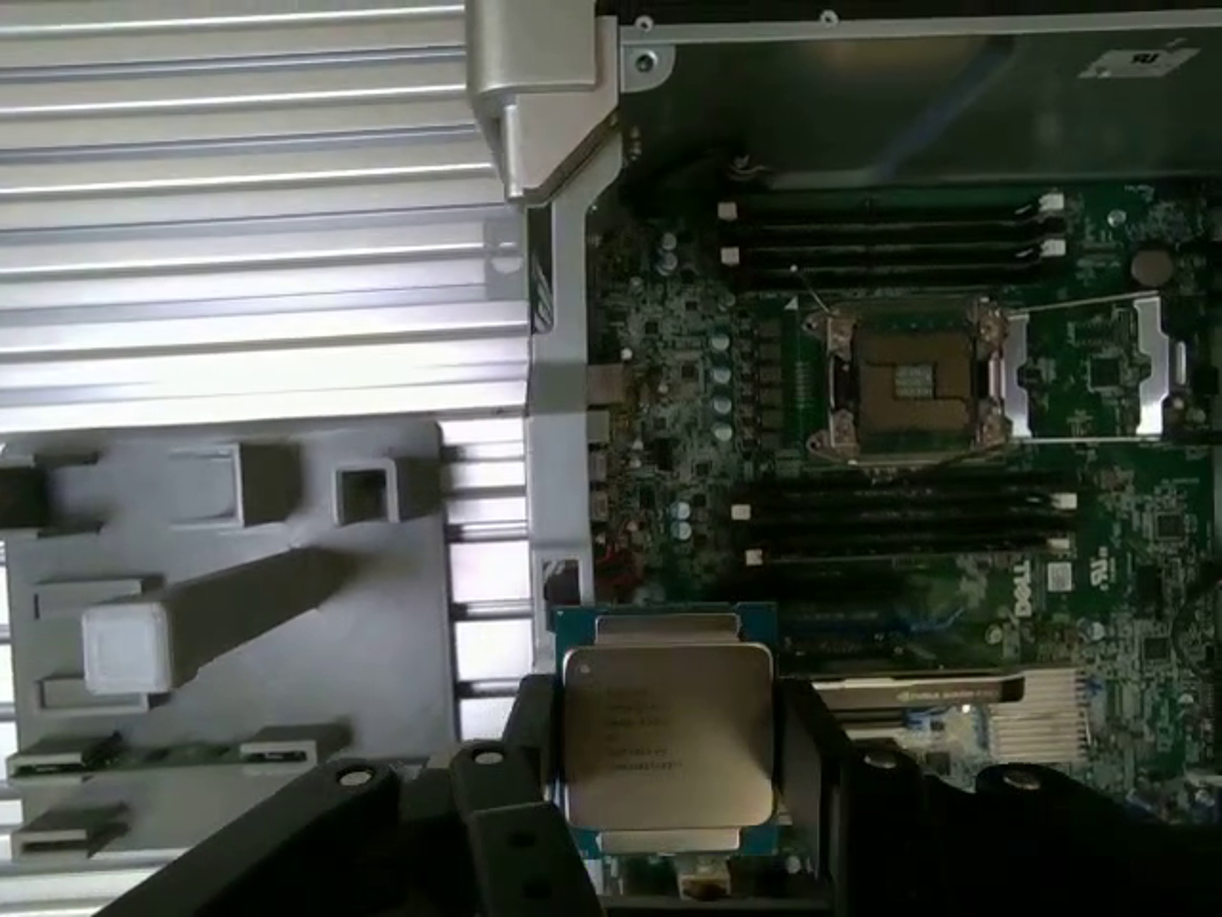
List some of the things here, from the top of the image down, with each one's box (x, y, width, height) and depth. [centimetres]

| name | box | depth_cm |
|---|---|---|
| green computer motherboard | [590, 183, 632, 638] | 35.3 |
| black memory slot | [722, 195, 332, 32] | 35.6 |
| black memory slot | [720, 218, 345, 30] | 35.3 |
| black memory slot | [735, 243, 309, 30] | 35.3 |
| black memory slot | [727, 260, 329, 34] | 35.4 |
| metal CPU socket | [808, 300, 202, 164] | 35.3 |
| black memory slot | [733, 468, 344, 38] | 35.5 |
| black memory slot | [745, 487, 307, 35] | 35.3 |
| black memory slot | [735, 502, 338, 31] | 35.4 |
| black memory slot | [737, 508, 336, 38] | 35.4 |
| black memory slot | [752, 533, 296, 32] | 34.7 |
| metal CPU socket | [563, 640, 210, 210] | 13.7 |

